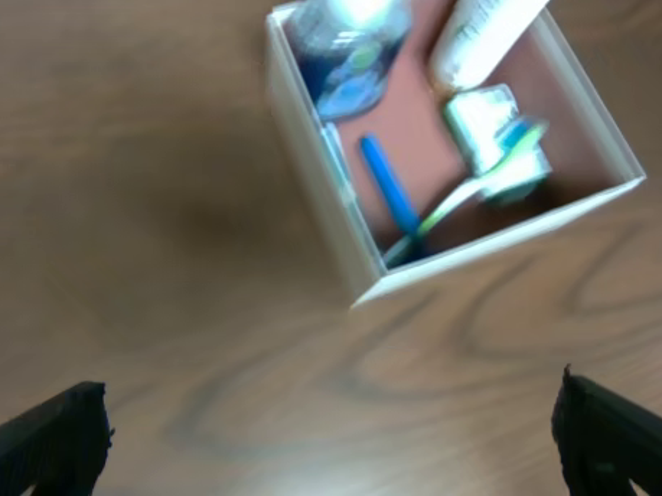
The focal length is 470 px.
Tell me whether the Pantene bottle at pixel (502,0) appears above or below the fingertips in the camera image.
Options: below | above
above

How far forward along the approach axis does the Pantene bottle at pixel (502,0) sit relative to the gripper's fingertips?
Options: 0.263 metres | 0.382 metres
0.263 metres

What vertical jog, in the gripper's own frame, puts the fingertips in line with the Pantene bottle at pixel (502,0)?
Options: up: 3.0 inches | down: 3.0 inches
up: 3.0 inches

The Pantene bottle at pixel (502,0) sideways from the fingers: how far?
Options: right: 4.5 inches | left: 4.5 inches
right: 4.5 inches

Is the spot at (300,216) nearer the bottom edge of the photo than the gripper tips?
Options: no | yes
no

